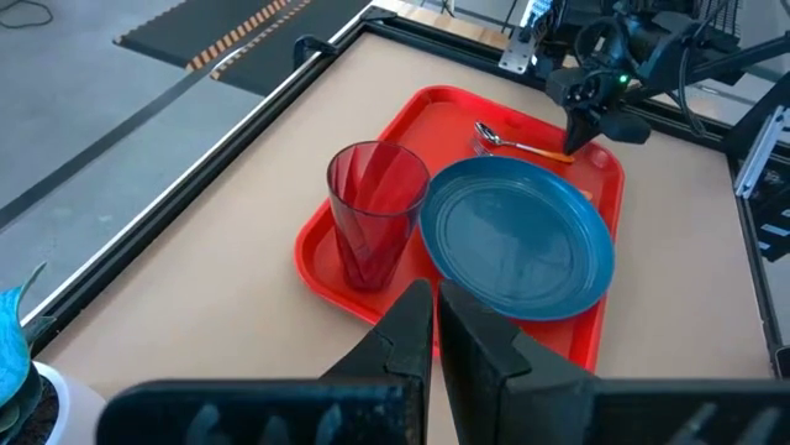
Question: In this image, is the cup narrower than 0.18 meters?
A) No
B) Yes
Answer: B) Yes

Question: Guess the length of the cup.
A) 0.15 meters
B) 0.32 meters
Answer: A) 0.15 meters

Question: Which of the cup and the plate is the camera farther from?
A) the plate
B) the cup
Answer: A) the plate

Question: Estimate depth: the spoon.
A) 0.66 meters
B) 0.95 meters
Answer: A) 0.66 meters

